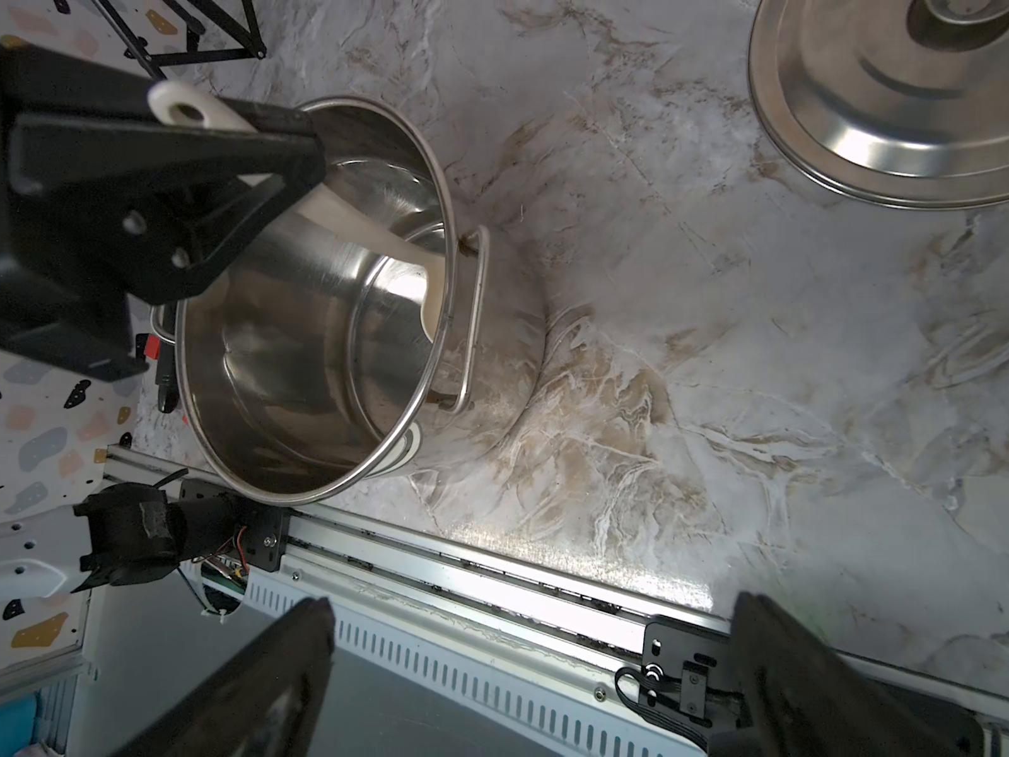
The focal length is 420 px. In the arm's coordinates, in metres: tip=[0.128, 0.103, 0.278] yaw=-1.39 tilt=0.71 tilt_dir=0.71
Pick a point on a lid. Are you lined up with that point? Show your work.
Lid: pixel (926, 103)
Spot straight below the gripper: (672, 490)
Gap right in the image ≈ 0.177 m
Gap up in the image ≈ 0.250 m
Image right, in the arm's axes = (cos(yaw), sin(yaw)) = (cos(-1.39), sin(-1.39)) = (0.180, -0.984)
Image up, in the arm's axes = (-sin(yaw), cos(yaw)) = (0.984, 0.180)
Move = gap right × image right + gap up × image up = 0.177 × (0.180, -0.984) + 0.250 × (0.984, 0.180) = (0.278, -0.129) m
New position = tip + move = (0.128, 0.103) + (0.278, -0.129) = (0.406, -0.026) m
Length of the move = √(0.278² + (-0.129)²) = 0.306 m
Lined up (within 0.02 m)? 0.306 ≥ 0.02, so no
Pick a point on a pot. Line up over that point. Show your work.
Pot: pixel (320, 390)
Spot straight below the gripper: (672, 490)
Gap right in the image ≈ -0.332 m
Gap up in the image ≈ 0.082 m
Image right, in the arm's axes = (cos(yaw), sin(yaw)) = (cos(-1.39), sin(-1.39)) = (0.180, -0.984)
Image up, in the arm's axes = (-sin(yaw), cos(yaw)) = (0.984, 0.180)
Move = gap right × image right + gap up × image up = -0.332 × (0.180, -0.984) + 0.082 × (0.984, 0.180) = (0.021, 0.341) m
New position = tip + move = (0.128, 0.103) + (0.021, 0.341) = (0.149, 0.444) m
Length of the move = √(0.021² + 0.341²) = 0.342 m
Already lined up (within 0.02 m)? 0.342 ≥ 0.02, so no
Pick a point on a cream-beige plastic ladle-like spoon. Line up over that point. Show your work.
Cream-beige plastic ladle-like spoon: pixel (177, 101)
Spot straight below the gripper: (672, 490)
Gap right in the image ≈ -0.117 m
Gap up in the image ≈ 0.137 m
Image right, in the arm's axes = (cos(yaw), sin(yaw)) = (cos(-1.39), sin(-1.39)) = (0.180, -0.984)
Image up, in the arm's axes = (-sin(yaw), cos(yaw)) = (0.984, 0.180)
Move = gap right × image right + gap up × image up = -0.117 × (0.180, -0.984) + 0.137 × (0.984, 0.180) = (0.114, 0.140) m
New position = tip + move = (0.128, 0.103) + (0.114, 0.140) = (0.242, 0.243) m
Length of the move = √(0.114² + 0.140²) = 0.181 m
Already lined up (within 0.02 m)? 0.181 ≥ 0.02, so no
